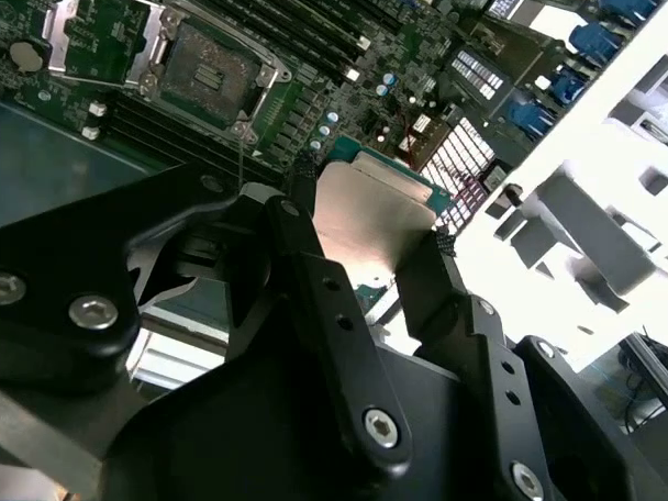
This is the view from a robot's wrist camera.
- Next: the surface at <253, 389> or the surface at <393, 314>, which is closer to the camera? Answer in JSON.
- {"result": "surface at <253, 389>"}
- Need depth of the surface at <340, 39> from the camera. Answer in centimeters. Answer in JSON.
- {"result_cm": 29.9}
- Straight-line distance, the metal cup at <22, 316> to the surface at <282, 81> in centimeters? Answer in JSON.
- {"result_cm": null}
- Tell me how far into the scene the cpu at <374, 219> sits, measured from the camera. Answer in centimeters. Answer in JSON.
- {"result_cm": 14.5}
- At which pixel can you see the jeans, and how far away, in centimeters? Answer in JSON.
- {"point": null, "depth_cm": null}
